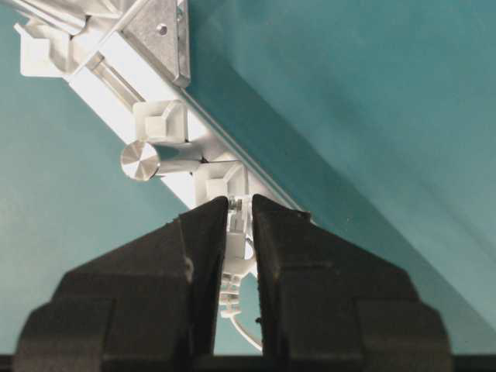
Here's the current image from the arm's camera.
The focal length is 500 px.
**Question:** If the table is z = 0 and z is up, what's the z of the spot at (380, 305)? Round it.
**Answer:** 6 inches

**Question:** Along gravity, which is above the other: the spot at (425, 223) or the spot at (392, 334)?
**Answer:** the spot at (392, 334)

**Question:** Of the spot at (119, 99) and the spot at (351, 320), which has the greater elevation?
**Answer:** the spot at (351, 320)

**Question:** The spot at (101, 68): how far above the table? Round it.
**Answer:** 1 inch

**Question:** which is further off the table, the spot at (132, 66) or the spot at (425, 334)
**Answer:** the spot at (425, 334)

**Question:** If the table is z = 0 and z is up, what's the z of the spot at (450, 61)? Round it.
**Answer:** 0 inches

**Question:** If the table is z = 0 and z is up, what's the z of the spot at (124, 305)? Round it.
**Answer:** 6 inches

